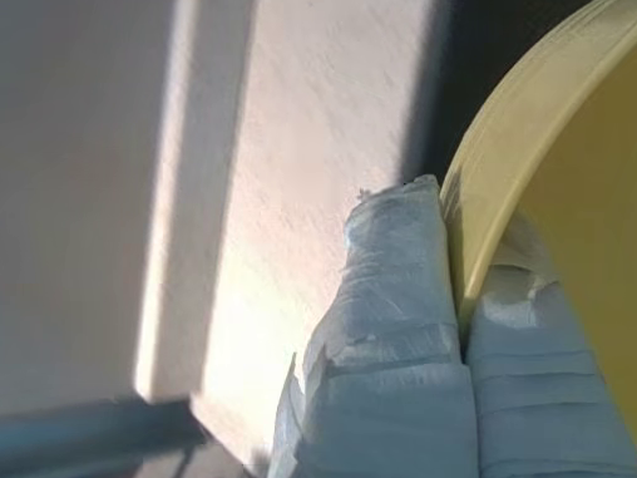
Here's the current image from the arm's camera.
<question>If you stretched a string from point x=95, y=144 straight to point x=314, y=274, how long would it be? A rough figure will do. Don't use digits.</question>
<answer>Six inches</answer>
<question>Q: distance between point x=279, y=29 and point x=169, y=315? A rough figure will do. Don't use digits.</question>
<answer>Eight inches</answer>
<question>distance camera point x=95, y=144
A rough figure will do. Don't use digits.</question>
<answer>Twenty inches</answer>
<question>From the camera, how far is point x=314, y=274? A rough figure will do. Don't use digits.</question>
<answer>Eighteen inches</answer>
